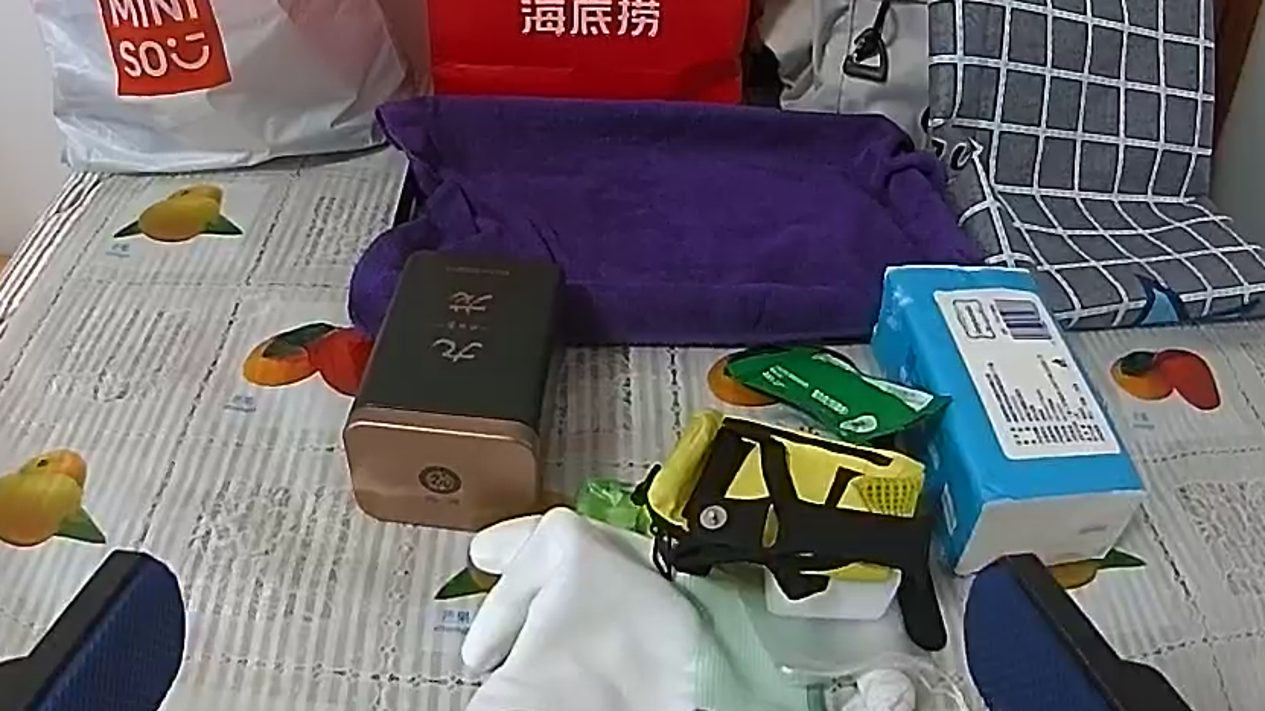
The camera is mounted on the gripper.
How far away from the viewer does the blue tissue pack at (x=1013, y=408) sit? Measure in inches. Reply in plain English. From the viewpoint of this photo, the blue tissue pack at (x=1013, y=408) is 15.3 inches away.
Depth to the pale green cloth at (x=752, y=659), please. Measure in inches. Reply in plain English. The distance between the lens and the pale green cloth at (x=752, y=659) is 13.1 inches.
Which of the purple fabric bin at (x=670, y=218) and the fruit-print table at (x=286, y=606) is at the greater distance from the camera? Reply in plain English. Of the purple fabric bin at (x=670, y=218) and the fruit-print table at (x=286, y=606), the one farther from the camera is the purple fabric bin.
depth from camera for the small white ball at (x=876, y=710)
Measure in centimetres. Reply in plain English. Looking through the camera, the small white ball at (x=876, y=710) is about 31.4 centimetres away.
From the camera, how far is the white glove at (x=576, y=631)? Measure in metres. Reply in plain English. The white glove at (x=576, y=631) lies at roughly 0.322 metres from the camera.
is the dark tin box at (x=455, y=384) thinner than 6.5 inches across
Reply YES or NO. YES
